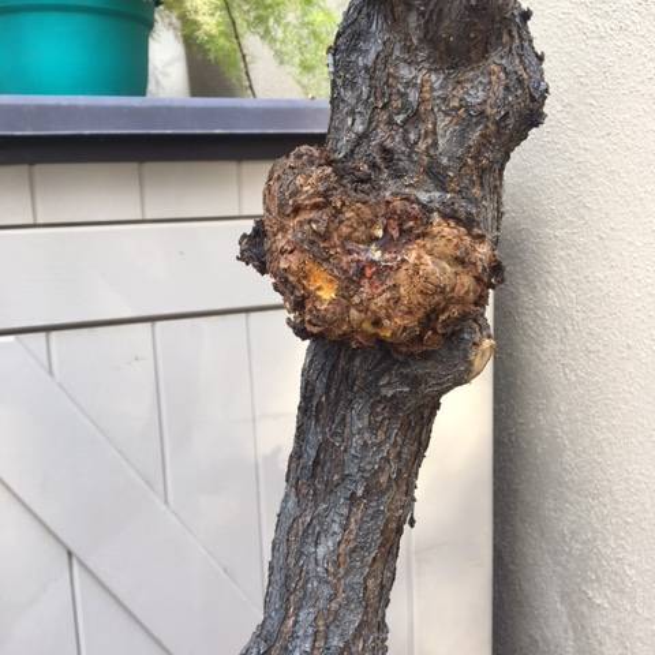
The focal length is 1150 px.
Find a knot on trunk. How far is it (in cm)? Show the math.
Pixel: (366, 258)
Edges: (265, 212), (483, 310)
Apparent size = √((483 − 265)² + (310 − 212)²) = 239 px
Physical size ≈ 13.0 cm
Depth = focal length × physical size / apparent size = 1150 × 13.0 / 239 = 62.6 cm
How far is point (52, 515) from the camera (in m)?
0.903
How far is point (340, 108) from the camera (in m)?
0.675
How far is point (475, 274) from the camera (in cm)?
62.1
